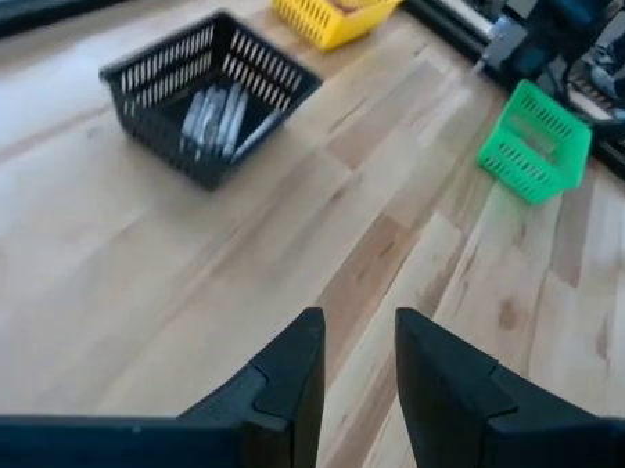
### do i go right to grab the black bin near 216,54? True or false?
false

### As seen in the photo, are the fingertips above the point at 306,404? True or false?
true

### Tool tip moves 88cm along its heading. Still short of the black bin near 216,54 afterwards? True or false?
false

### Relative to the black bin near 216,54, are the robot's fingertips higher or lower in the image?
lower

